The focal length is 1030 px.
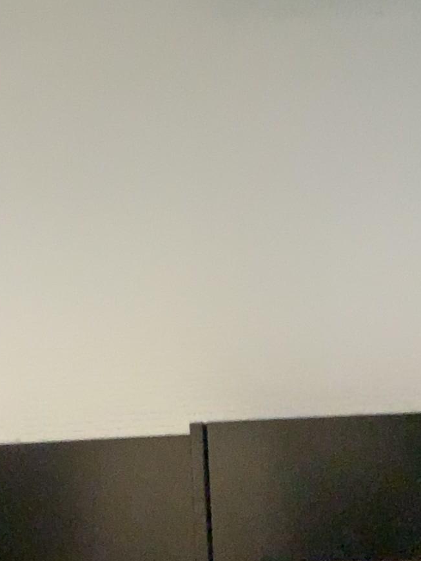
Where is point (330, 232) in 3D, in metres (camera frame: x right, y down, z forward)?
(0.23, -0.09, 1.98)

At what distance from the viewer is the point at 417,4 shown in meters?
2.05

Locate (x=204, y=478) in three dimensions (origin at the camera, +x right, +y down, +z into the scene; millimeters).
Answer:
(-9, 289, 1521)

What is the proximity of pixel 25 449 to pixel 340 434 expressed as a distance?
580 millimetres

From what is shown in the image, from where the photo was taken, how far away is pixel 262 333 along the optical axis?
6.45ft

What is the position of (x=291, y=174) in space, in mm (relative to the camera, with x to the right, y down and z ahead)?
(158, -208, 2016)

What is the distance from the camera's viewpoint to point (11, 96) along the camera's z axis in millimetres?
2132

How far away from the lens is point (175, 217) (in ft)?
6.67

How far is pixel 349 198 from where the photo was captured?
1.99m

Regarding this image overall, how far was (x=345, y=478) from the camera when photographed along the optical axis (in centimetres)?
131

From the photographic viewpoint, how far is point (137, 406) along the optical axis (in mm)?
1981

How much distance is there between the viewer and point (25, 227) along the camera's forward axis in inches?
81.6

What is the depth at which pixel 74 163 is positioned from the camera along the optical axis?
2.08 metres
